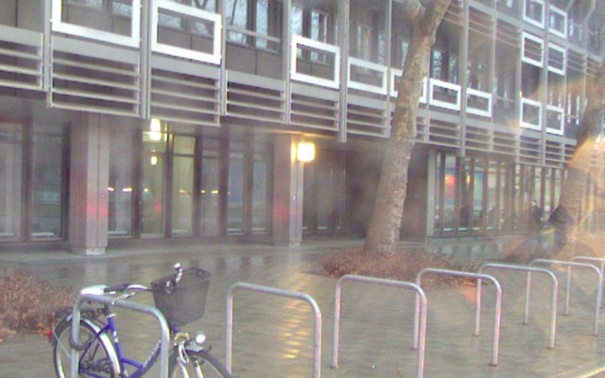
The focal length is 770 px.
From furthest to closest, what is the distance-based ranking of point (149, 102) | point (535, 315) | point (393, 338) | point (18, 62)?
point (149, 102) > point (18, 62) > point (535, 315) > point (393, 338)

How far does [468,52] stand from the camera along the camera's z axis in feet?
91.4

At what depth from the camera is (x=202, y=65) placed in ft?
56.2

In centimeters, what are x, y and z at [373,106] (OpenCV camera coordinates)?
(203, -242, 2422)

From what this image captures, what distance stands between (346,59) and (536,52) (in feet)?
53.9

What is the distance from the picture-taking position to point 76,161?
1655cm

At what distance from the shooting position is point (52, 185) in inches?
880

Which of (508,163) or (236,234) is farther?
(508,163)

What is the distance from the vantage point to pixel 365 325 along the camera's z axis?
31.2ft

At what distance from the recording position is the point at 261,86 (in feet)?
66.5

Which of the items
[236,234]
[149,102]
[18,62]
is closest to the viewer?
[18,62]

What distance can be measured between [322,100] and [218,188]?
5003 mm

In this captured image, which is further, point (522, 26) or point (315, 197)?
point (522, 26)

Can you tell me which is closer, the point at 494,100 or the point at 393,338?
the point at 393,338

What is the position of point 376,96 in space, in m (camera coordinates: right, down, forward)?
(2.24, -2.81, 25.26)

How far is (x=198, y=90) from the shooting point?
61.1 ft

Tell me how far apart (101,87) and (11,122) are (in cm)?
340

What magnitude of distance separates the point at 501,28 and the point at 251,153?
36.3 ft

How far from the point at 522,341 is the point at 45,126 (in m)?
14.7

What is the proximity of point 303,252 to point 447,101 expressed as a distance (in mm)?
9342

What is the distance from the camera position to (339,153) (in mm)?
29259

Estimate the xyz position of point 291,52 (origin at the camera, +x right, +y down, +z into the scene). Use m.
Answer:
(-0.34, -3.32, 19.86)

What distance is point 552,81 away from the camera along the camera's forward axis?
124ft
